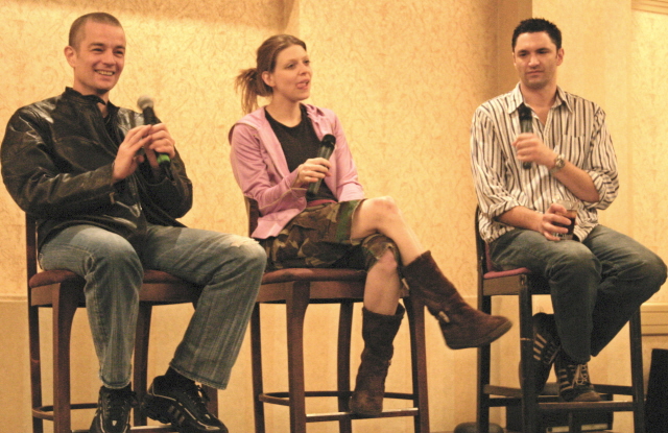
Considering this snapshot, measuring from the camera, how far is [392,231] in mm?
4574

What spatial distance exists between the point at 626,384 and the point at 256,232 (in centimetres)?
269

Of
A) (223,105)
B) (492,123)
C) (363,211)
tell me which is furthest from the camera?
(223,105)

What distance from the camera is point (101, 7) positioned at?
6.16 metres

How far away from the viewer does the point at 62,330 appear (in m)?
3.96

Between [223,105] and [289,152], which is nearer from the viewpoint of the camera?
[289,152]

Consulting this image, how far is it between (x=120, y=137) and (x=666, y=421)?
287cm

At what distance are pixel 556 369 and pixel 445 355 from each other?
1.97m

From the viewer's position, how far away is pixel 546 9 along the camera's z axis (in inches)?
272

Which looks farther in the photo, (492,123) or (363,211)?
(492,123)

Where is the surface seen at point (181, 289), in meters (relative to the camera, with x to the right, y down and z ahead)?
(-0.42, 0.20, 4.30)

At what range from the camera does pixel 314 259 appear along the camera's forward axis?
4.68m

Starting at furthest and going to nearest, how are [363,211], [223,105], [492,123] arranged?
[223,105], [492,123], [363,211]

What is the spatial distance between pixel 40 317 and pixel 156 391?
1.76 meters

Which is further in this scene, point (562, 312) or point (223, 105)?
point (223, 105)

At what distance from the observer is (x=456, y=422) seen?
6957 mm

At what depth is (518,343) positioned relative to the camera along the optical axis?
700 centimetres

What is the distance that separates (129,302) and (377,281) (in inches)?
36.1

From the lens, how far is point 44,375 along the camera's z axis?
5.69m

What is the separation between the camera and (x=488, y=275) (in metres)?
5.44

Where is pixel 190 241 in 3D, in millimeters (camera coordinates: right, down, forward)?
(-399, 70, 4340)

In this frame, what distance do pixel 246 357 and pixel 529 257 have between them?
1.67 metres

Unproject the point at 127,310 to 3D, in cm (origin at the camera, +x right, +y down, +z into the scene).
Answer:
(-51, 23, 387)
